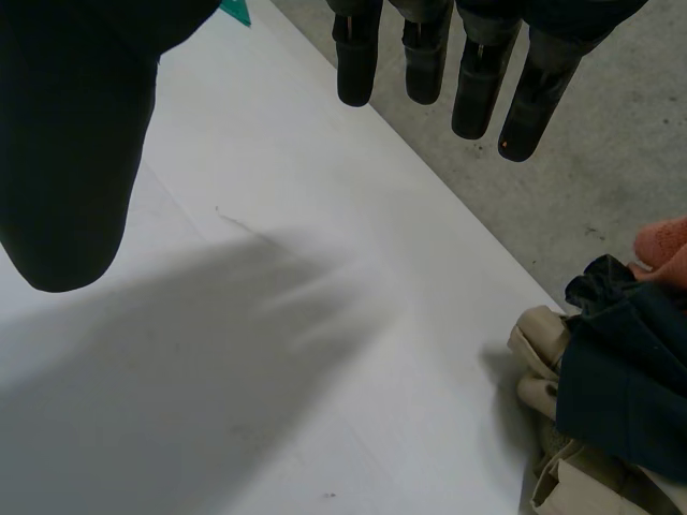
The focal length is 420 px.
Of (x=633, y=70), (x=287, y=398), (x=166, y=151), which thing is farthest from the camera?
(x=633, y=70)

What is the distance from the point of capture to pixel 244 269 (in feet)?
0.725

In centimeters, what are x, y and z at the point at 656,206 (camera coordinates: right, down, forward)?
(42.9, -6.4, 56.7)

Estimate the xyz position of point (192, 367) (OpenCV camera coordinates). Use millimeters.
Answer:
(-57, 44, 164)

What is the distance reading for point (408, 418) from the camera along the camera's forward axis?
0.227m

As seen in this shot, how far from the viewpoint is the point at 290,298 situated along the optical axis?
230 millimetres

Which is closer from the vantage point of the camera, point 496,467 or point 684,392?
point 684,392

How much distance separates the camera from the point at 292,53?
0.603 m

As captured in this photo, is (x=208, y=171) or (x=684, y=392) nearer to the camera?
(x=684, y=392)

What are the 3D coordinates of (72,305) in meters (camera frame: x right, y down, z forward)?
(-0.095, 0.018, 0.149)

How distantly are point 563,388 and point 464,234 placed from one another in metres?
0.338

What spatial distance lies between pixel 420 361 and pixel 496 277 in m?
0.282

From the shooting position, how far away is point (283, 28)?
2.250ft

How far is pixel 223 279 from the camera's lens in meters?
0.207

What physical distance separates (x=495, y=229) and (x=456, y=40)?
0.298 m

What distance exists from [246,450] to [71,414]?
2.35 inches

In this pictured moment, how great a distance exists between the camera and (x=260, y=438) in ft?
0.533

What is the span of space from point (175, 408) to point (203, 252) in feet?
0.274

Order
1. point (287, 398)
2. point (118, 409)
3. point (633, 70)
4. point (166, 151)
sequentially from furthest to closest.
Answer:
point (633, 70) → point (166, 151) → point (287, 398) → point (118, 409)

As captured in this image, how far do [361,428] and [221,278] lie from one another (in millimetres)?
98

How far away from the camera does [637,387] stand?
0.212 metres

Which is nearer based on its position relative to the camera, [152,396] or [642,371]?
[152,396]

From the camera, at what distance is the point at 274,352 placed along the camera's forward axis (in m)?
0.196
